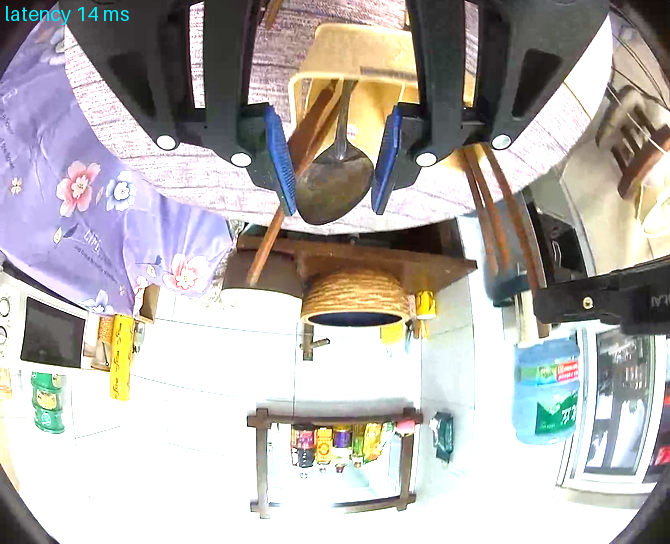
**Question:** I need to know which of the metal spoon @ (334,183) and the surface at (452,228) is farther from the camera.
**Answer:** The surface at (452,228), it's more distant.

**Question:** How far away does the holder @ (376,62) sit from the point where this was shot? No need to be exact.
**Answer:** Somewhere near 5 inches.

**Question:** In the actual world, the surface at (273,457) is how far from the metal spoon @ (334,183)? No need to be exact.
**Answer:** approx 47 inches

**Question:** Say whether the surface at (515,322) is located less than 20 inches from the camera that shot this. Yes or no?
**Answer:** no

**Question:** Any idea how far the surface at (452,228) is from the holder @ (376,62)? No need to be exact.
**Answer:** Approximately 37 inches.

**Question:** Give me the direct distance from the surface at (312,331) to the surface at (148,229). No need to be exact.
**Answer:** I get 29 inches.

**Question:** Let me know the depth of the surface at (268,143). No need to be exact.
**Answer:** The surface at (268,143) sits about 3 inches away.

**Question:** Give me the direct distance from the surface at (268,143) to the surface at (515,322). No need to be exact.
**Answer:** About 39 inches.

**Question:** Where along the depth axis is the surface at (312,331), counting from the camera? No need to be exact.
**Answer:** Roughly 41 inches from the viewpoint.

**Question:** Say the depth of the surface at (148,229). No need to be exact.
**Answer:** Roughly 24 inches from the viewpoint.

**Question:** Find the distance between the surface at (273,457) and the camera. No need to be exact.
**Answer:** It's roughly 35 inches from the lens.

